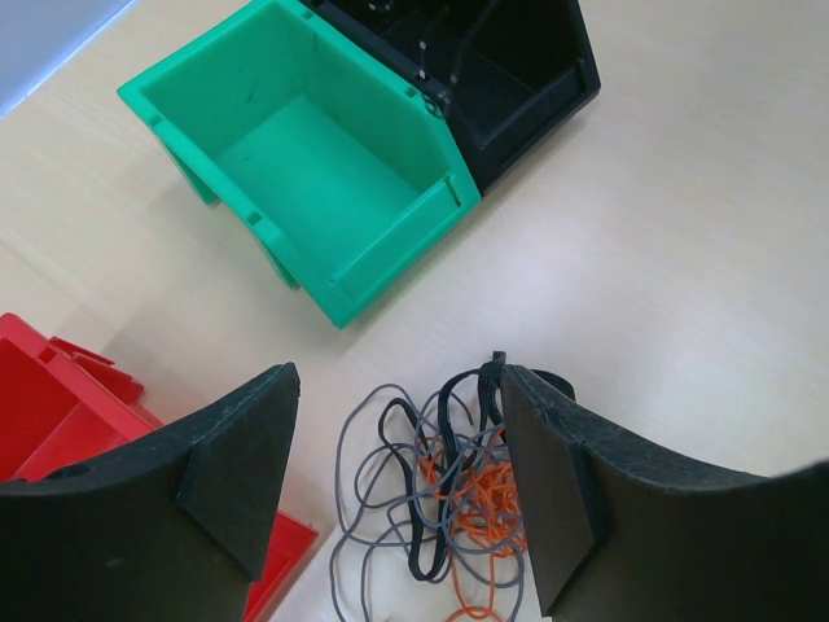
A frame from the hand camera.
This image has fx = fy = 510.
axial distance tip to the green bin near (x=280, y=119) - 26.7cm.
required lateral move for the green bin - Left.
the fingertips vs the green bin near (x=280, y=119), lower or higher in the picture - Lower.
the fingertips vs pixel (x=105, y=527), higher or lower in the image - Higher.
